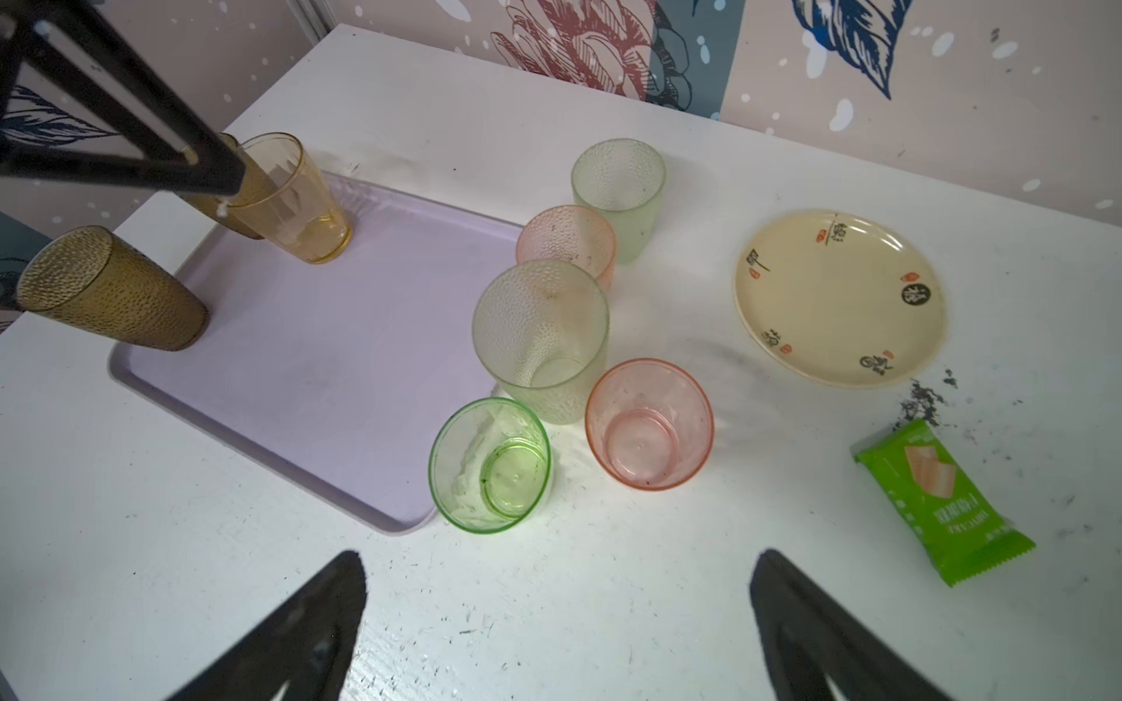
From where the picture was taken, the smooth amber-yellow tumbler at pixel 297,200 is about 0.34 metres away.
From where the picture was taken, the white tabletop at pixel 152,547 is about 0.31 metres away.
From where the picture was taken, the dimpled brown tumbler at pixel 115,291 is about 0.31 metres away.
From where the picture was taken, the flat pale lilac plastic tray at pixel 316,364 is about 0.36 metres away.
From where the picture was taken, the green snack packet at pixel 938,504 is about 0.24 metres away.
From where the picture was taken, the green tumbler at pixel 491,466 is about 0.30 metres away.
